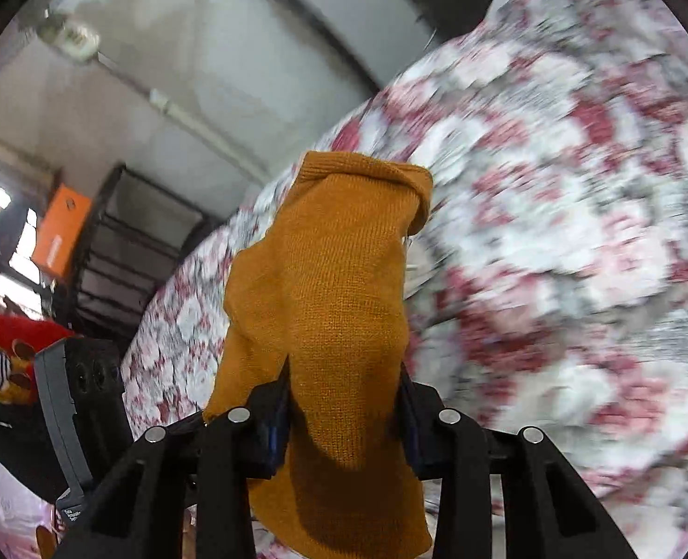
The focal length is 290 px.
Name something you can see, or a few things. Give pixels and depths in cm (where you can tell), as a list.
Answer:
- bedspread [553, 251]: 18.7 cm
- dark rack [123, 262]: 102.6 cm
- ribbed hem [366, 168]: 14.9 cm
- orange box [60, 234]
- garment [334, 299]: 11.0 cm

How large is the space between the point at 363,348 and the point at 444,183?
243 millimetres

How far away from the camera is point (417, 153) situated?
0.313 metres

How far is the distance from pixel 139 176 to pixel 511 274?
3.327ft

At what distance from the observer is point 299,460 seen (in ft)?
0.292

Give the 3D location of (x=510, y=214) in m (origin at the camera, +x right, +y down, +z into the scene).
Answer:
(0.151, -0.060, 0.224)

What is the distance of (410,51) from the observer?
2.098ft

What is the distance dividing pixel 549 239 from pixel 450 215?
0.335 ft

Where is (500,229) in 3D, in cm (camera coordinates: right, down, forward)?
(14.0, -4.5, 22.7)

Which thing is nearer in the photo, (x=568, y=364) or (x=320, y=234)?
(x=320, y=234)

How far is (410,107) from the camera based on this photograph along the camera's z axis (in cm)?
32.5

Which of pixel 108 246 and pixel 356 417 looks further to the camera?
pixel 108 246

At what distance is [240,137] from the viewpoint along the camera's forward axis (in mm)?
791

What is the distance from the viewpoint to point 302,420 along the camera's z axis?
3.63 inches

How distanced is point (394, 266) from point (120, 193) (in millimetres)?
1154

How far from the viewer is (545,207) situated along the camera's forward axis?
0.202 metres

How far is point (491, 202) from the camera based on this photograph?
0.785 ft

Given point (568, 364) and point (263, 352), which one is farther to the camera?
point (568, 364)
